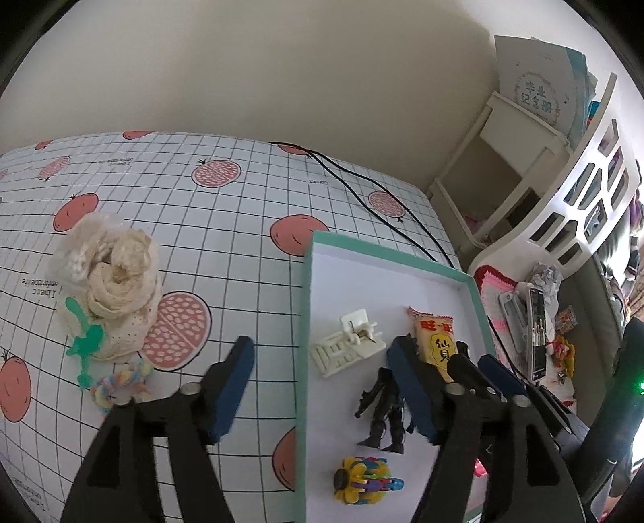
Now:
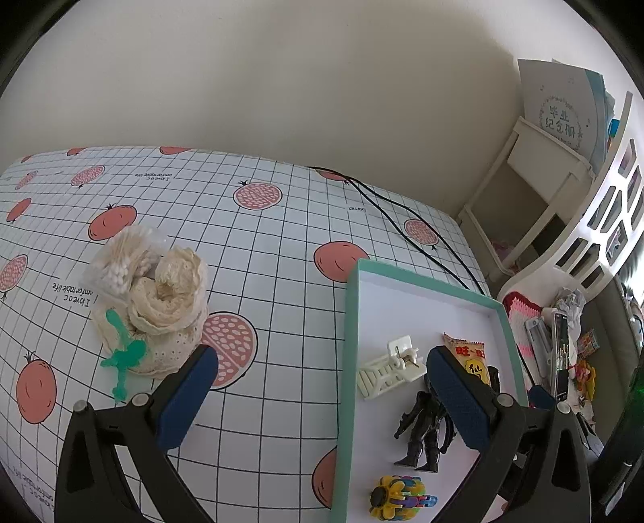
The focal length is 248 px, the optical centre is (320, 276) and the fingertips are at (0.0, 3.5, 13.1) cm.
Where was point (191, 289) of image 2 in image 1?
[143, 270]
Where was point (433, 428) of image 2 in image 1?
[396, 406]
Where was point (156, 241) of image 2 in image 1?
[113, 225]
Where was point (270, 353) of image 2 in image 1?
[224, 330]
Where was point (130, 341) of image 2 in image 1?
[89, 327]
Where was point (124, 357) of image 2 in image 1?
[84, 344]
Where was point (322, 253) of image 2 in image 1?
[279, 227]
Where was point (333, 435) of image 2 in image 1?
[291, 415]
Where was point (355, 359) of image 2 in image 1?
[307, 334]
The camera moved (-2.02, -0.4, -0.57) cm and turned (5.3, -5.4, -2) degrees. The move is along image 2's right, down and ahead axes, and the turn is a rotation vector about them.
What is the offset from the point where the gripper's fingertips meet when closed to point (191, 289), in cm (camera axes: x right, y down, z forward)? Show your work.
Match in image 1: (143, 270)
Lens distortion: too large to triangulate
Estimated depth ≈ 16.2 cm
Right of the camera ≈ -9.3 cm
Down from the camera ≈ 0.9 cm
Offset = (right, down, depth) − fingertips = (-9.3, 0.9, 16.2) − (0.0, 3.5, 13.1) = (-9.3, -2.6, 3.1) cm
Would the fingertips close on that exact spot? no
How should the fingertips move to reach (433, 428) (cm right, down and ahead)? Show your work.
Match in image 1: (396, 406)
Lens distortion: too large to triangulate
Estimated depth ≈ 15.7 cm
Right of the camera ≈ 9.1 cm
Down from the camera ≈ 12.2 cm
Offset = (right, down, depth) − fingertips = (9.1, 12.2, 15.7) − (0.0, 3.5, 13.1) = (9.1, 8.7, 2.6) cm
Would the fingertips close on that exact spot? no
